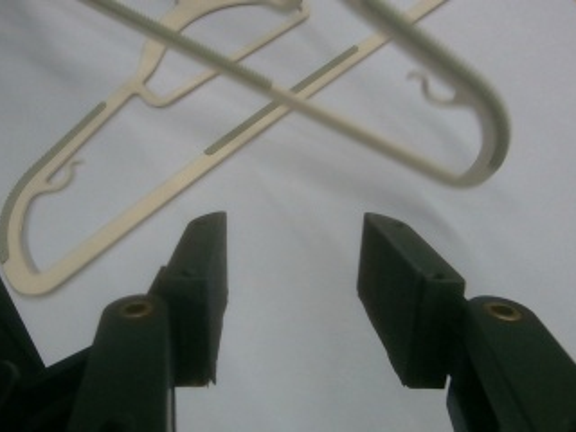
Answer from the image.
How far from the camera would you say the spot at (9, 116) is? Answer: Around 24.2 cm
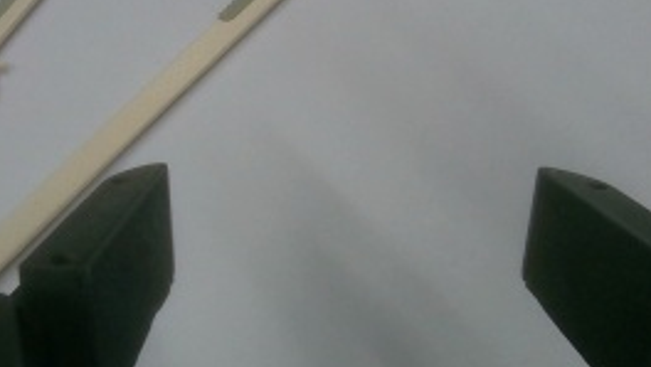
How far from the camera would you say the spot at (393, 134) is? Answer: Around 17.9 cm
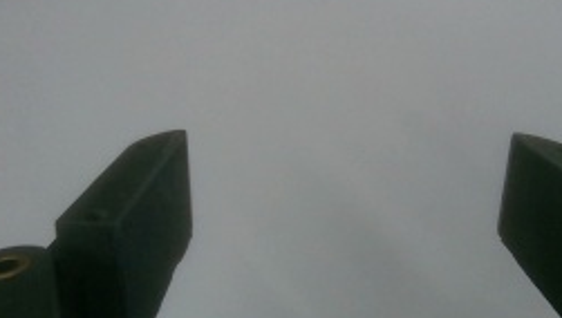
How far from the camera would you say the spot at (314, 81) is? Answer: Around 25.4 cm
